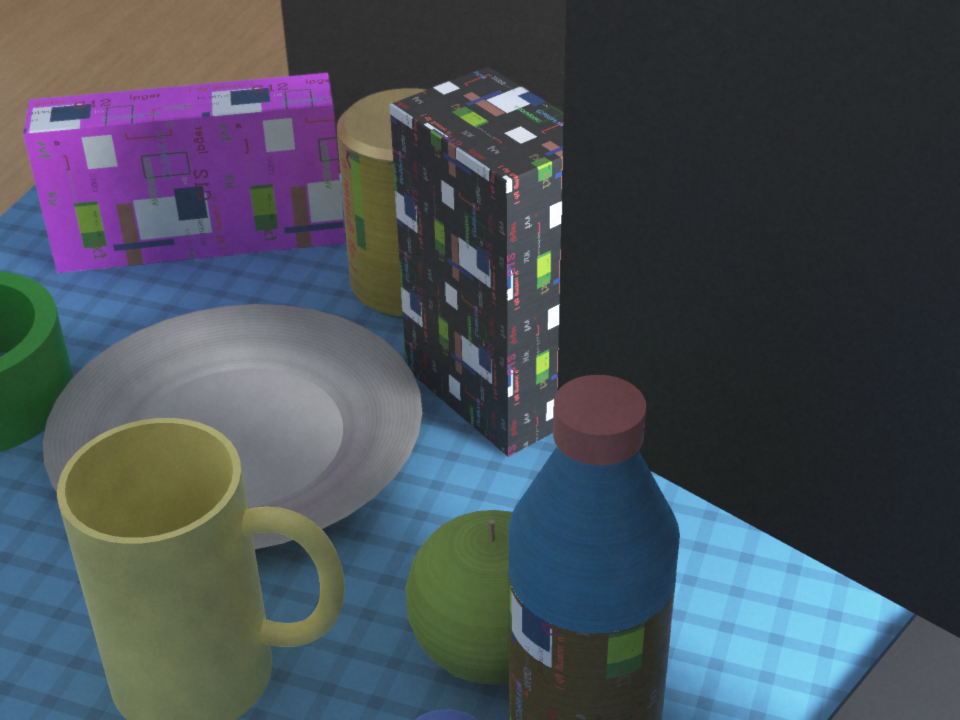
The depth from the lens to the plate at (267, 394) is 77.1 cm.
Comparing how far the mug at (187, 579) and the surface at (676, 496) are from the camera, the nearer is the mug at (187, 579).
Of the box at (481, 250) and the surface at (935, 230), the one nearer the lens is the surface at (935, 230).
